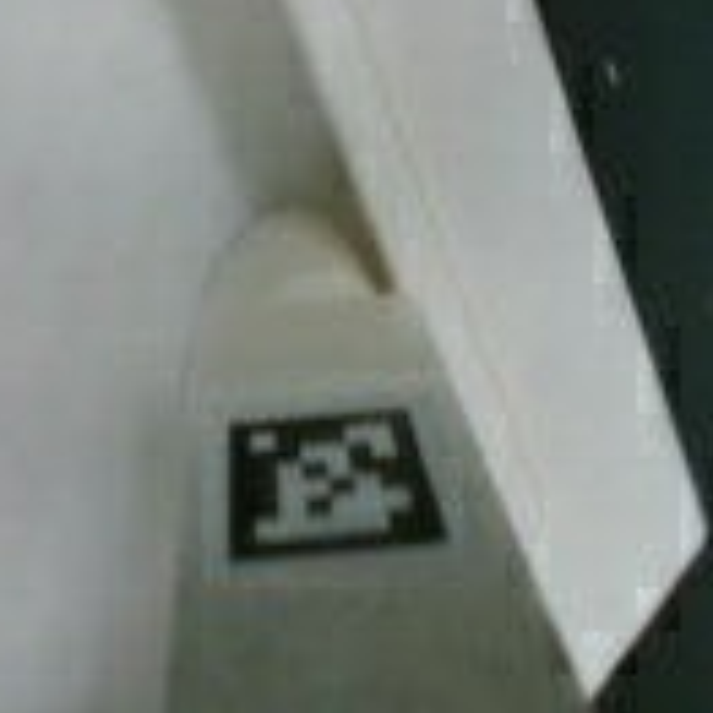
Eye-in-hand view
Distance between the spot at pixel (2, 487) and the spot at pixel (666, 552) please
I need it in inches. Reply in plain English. The 3D distance between the spot at pixel (2, 487) and the spot at pixel (666, 552) comes to 4.3 inches.
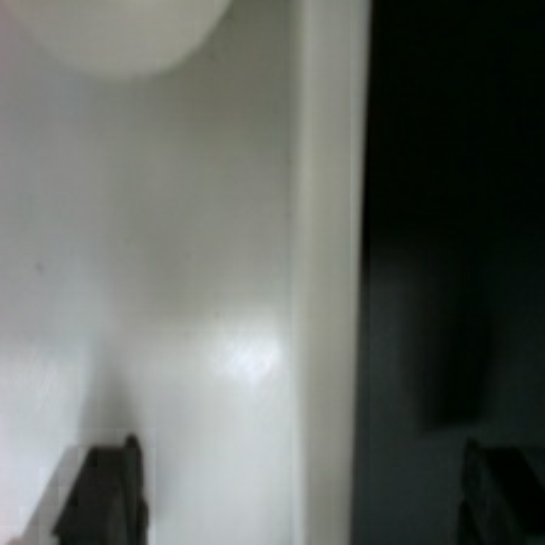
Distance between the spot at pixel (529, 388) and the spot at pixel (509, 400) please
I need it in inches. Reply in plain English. The 3D distance between the spot at pixel (529, 388) and the spot at pixel (509, 400) comes to 0.2 inches.
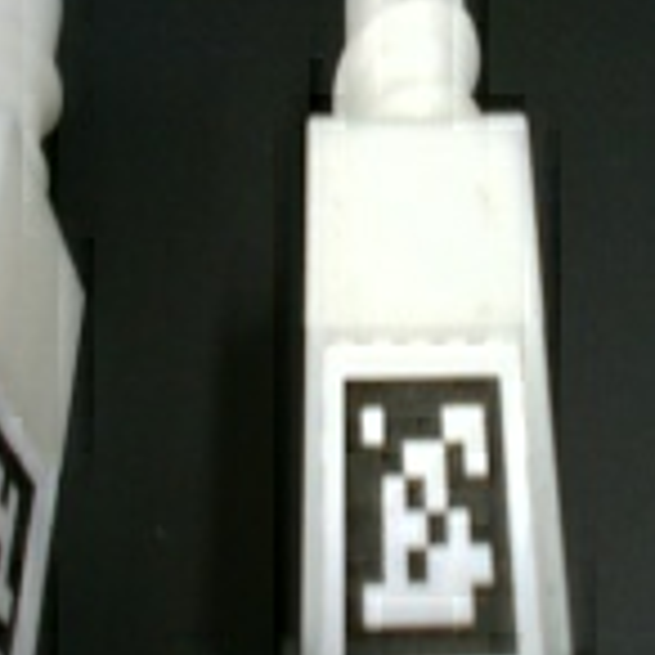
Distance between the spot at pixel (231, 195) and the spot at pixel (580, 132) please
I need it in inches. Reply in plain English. The 3D distance between the spot at pixel (231, 195) and the spot at pixel (580, 132) comes to 2.6 inches.
